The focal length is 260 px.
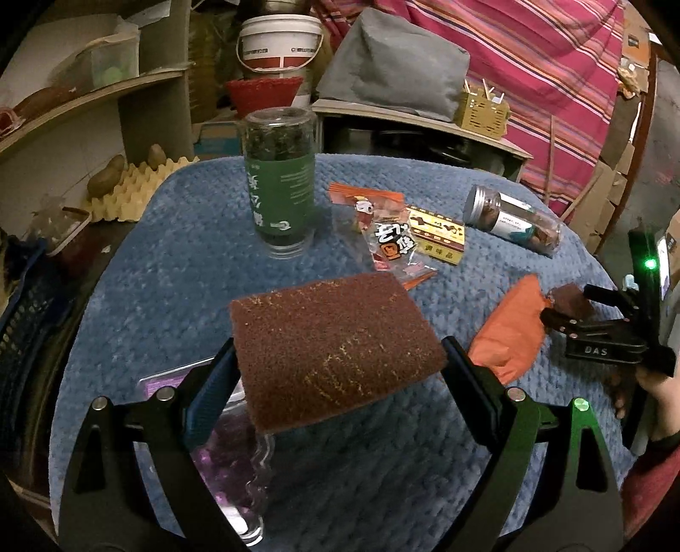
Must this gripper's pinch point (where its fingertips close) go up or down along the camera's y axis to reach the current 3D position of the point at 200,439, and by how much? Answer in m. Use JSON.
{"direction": "down", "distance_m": 0.020}

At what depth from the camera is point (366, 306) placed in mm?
114

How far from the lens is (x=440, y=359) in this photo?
97mm

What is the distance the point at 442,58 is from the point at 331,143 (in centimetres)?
48.9

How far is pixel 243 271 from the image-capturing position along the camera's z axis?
0.218m

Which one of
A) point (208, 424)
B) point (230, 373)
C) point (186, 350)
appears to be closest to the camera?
point (208, 424)

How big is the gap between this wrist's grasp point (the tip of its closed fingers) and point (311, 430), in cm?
6.1

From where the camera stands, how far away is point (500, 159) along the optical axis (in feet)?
2.519

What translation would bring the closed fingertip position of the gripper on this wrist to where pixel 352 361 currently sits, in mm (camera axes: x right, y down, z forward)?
(5, 0, -36)

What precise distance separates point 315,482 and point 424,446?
0.223 feet

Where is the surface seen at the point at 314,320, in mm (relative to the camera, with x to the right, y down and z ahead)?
(-11, 21, 106)

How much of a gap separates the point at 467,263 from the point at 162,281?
0.995 feet

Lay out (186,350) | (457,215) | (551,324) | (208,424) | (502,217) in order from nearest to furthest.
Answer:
(208,424), (186,350), (551,324), (502,217), (457,215)

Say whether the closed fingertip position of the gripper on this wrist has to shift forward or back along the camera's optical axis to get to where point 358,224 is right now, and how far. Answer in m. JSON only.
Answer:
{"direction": "forward", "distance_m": 0.082}

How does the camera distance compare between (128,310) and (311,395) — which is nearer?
(311,395)

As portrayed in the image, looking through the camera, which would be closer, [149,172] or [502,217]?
[502,217]

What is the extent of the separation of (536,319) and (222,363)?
251mm

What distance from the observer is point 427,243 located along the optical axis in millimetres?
254

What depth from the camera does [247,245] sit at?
0.796 feet

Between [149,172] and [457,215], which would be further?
[149,172]

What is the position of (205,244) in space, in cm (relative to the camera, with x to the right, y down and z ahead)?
(-13.5, -2.5, 23.7)

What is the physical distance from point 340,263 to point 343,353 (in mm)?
149

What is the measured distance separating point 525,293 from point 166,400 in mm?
273

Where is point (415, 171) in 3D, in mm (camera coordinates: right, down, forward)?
(120, -158, 391)

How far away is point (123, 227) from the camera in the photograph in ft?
1.313

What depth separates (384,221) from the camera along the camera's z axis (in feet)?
0.768

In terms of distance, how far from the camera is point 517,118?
0.937 m
